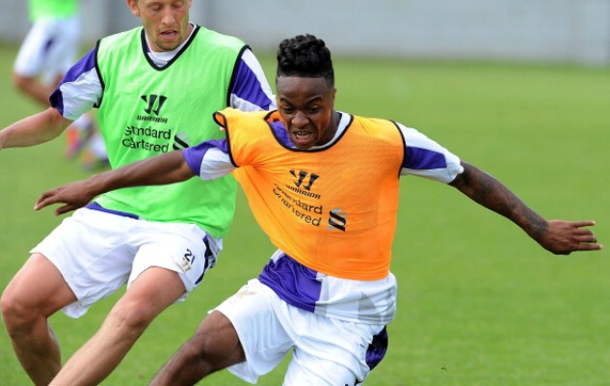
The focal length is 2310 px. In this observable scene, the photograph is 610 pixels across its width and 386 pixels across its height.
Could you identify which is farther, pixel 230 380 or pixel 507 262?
pixel 507 262

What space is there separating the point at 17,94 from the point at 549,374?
29885mm

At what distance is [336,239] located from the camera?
10.7 metres

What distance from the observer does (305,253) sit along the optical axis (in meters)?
10.8

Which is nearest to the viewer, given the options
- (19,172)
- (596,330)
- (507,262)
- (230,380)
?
(230,380)

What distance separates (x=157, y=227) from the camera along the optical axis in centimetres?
1138

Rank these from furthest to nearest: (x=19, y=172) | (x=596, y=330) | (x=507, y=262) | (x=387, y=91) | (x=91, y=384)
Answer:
(x=387, y=91) > (x=19, y=172) > (x=507, y=262) > (x=596, y=330) > (x=91, y=384)

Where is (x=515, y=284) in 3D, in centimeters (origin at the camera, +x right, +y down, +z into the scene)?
(173, 75, 1903)

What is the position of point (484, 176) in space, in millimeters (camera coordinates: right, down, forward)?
(828, -78, 10687)

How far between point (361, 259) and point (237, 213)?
13.9 meters

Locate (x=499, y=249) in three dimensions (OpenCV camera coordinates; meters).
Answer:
(1.83, 0.53, 21.75)

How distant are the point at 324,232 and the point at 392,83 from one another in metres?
42.5

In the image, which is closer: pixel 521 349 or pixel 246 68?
pixel 246 68

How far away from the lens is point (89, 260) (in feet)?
37.2

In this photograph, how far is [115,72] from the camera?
11.8 metres

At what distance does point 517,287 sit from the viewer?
18859 millimetres

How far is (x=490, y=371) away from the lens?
1422 cm

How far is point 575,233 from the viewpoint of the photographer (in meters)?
10.7

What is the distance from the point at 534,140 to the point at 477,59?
110 feet

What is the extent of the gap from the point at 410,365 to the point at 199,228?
334cm

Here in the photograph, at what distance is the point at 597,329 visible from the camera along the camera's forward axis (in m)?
16.3

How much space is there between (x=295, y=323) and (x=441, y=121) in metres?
30.0

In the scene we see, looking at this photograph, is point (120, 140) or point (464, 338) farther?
point (464, 338)
